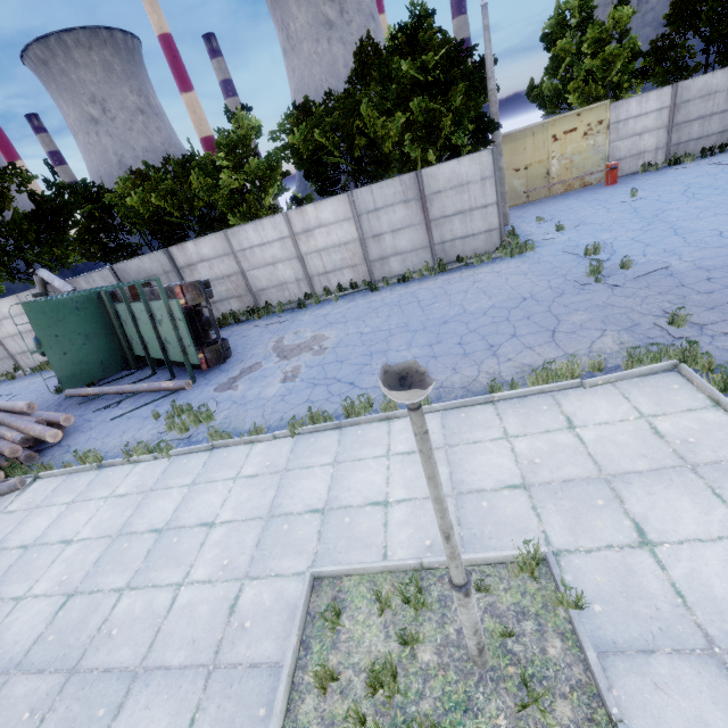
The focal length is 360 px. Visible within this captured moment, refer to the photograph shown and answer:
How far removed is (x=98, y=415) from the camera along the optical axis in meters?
11.5

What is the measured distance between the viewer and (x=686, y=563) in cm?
377

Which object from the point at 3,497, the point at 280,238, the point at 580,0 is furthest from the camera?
the point at 580,0

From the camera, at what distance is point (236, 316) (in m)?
17.0

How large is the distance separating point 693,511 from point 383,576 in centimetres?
369

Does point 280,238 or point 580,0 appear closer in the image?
point 280,238

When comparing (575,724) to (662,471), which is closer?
(575,724)

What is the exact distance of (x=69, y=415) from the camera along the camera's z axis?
10609mm

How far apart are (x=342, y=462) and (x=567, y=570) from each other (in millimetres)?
3670

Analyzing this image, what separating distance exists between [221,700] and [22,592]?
461 centimetres

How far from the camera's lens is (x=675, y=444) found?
501 cm

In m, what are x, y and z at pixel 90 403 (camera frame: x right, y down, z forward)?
(-9.56, 1.37, 12.73)

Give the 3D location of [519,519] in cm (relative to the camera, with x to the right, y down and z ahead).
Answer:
(200, 200, 469)

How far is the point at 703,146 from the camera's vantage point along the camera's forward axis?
19500 millimetres

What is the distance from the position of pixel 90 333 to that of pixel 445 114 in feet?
54.5

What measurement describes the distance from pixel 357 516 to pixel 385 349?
532 cm

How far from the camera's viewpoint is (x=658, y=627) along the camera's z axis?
134 inches

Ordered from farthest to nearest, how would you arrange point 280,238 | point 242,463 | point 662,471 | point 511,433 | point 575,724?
point 280,238 > point 242,463 > point 511,433 > point 662,471 > point 575,724

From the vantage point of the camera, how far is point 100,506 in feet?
24.2

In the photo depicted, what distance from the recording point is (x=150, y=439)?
9.24 meters

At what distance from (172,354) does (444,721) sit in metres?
11.8

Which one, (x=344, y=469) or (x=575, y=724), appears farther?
(x=344, y=469)

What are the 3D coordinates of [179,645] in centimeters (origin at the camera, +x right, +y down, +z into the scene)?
(-228, 348, 450)
